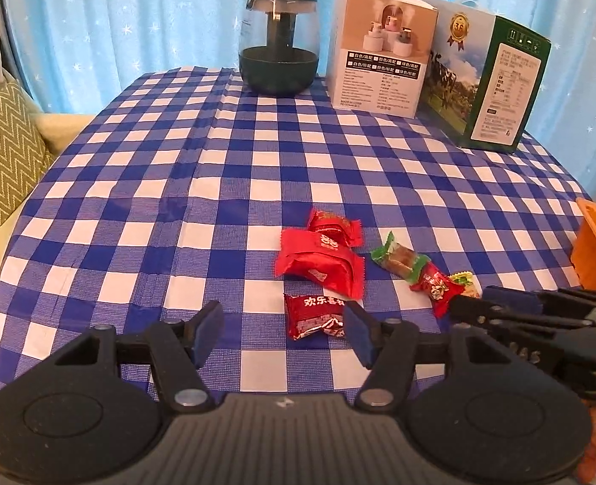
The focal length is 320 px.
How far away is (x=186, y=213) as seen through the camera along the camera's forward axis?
26.1 cm

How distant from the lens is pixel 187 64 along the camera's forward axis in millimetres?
720

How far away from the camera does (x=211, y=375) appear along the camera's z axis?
6.92 inches

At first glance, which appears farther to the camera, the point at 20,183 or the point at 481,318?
the point at 20,183

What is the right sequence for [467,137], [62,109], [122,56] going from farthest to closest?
[62,109] > [122,56] > [467,137]

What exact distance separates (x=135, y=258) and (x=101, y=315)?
0.182 ft

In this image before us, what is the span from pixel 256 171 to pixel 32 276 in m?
0.234

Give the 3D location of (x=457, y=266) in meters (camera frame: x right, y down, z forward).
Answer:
(0.139, 0.022, 0.252)

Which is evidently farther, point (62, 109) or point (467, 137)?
point (62, 109)

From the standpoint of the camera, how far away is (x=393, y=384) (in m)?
0.066

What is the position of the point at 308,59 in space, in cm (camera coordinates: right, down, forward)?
(1.9, -28.2, 43.3)

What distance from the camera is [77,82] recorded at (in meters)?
0.779

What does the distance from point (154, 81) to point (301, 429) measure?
0.605 m

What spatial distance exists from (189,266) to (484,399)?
0.212 m

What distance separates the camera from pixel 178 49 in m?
0.692

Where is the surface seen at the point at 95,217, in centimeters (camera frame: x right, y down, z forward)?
(-18.4, -2.1, 24.6)

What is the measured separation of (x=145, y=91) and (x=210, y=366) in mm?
474

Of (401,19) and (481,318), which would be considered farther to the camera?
(401,19)

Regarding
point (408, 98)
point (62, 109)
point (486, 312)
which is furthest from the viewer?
point (62, 109)

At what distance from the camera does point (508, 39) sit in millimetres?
274

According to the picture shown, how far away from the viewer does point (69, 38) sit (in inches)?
25.72

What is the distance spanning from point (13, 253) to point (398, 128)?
0.477 m

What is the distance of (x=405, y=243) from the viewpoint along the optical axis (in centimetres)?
26.4
